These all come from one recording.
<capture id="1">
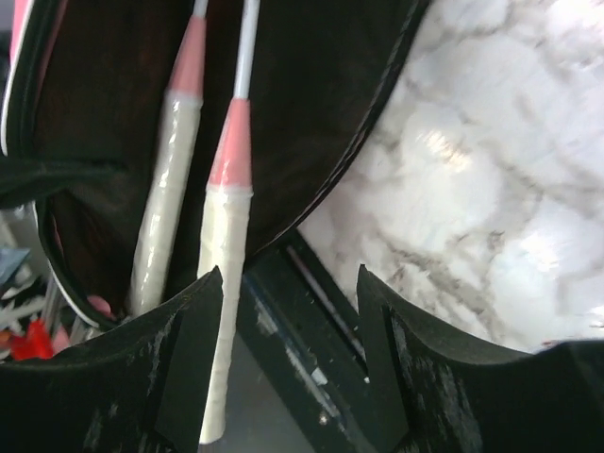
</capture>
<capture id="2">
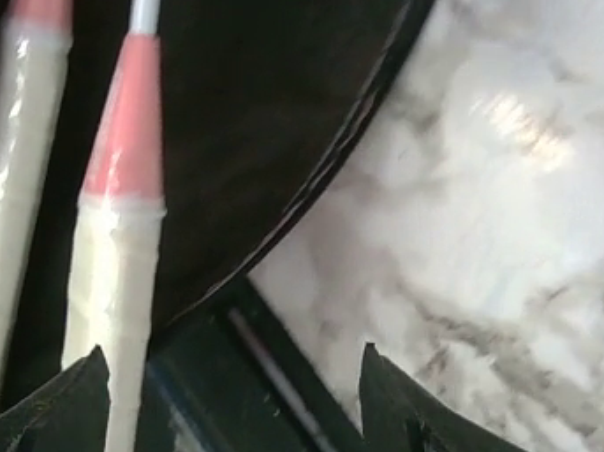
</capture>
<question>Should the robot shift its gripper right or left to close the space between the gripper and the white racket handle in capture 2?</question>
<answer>left</answer>
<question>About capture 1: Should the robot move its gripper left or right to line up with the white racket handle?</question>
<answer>left</answer>
